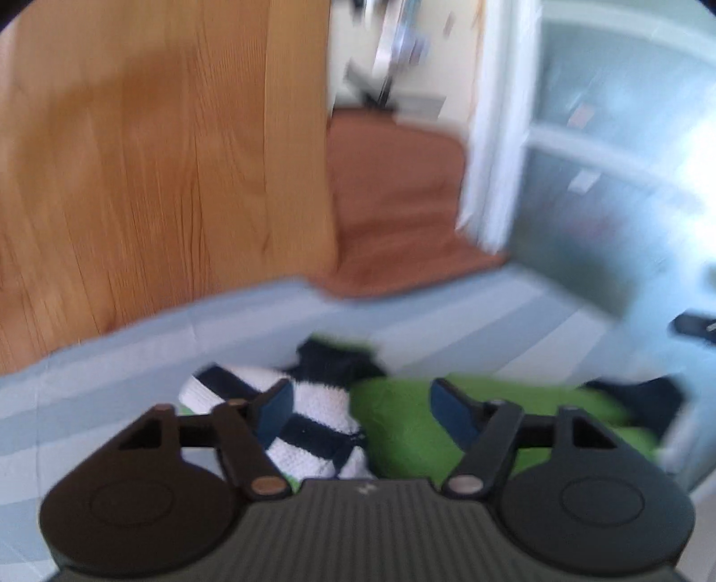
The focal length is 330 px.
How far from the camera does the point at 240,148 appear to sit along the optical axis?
31.8cm

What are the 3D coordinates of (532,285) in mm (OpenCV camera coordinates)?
(216, -28, 389)

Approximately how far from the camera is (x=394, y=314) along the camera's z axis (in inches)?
12.70

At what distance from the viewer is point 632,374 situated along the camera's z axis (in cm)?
26.6

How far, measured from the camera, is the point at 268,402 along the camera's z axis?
0.336 ft

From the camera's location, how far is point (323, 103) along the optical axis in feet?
1.116

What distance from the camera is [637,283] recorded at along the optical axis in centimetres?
43.2

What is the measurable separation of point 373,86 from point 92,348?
0.464 metres

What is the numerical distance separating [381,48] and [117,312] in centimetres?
47.8

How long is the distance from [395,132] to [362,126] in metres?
0.055

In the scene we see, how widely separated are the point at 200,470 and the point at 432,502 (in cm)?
4.8

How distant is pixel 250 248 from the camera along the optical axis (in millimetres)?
376

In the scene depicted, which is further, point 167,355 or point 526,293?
point 526,293

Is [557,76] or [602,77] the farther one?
[557,76]

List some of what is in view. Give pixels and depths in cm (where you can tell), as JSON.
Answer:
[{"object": "blue-striped bedsheet", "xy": [134, 358], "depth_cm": 24.5}, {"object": "striped garment", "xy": [313, 421]}]

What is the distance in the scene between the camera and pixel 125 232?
0.284 meters

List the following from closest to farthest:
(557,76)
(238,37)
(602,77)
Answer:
(238,37) → (602,77) → (557,76)

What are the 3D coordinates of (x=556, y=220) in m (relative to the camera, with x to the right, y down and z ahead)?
(0.344, -0.159, 0.513)
